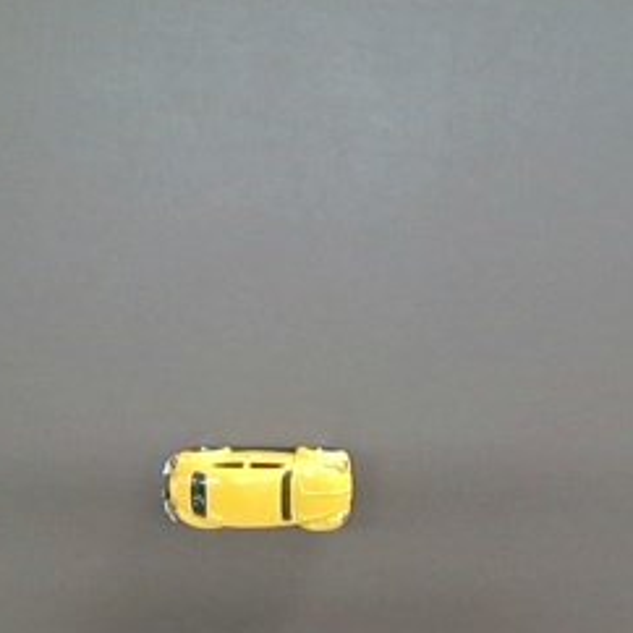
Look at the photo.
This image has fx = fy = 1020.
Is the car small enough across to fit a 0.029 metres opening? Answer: No.
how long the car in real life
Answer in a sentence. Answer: The estimate for the length of the car is 0.108 metres.
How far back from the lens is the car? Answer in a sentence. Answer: The distance between the lens and the car is 0.569 metres.
